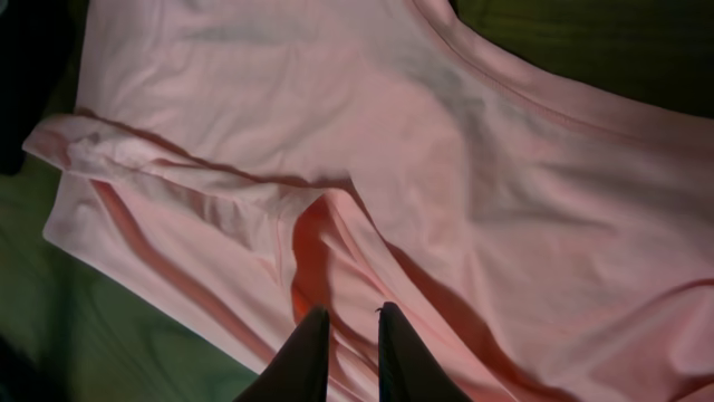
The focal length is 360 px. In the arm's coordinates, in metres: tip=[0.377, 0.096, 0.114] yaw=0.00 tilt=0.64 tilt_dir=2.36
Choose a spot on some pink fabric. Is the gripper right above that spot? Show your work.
Pink fabric: pixel (316, 152)
Where the gripper would land: (456, 263)
Error right in the image ≈ -0.094 m
Error up in the image ≈ 0.067 m
Image right, in the arm's axes = (cos(yaw), sin(yaw)) = (cos(0.00), sin(0.00)) = (1.000, 0.000)
Image up, in the arm's axes = (-sin(yaw), cos(yaw)) = (0.000, 1.000)
Move = error right × image right + error up × image up = -0.094 × (1.000, 0.000) + 0.067 × (0.000, 1.000) = (-0.094, 0.067) m
Goal = tip + move = (0.377, 0.096) + (-0.094, 0.067) = (0.283, 0.163) m
Length of the move = √((-0.094)² + 0.067²) = 0.115 m
Lined up (within 0.02 m)? 0.115 ≥ 0.02, so no
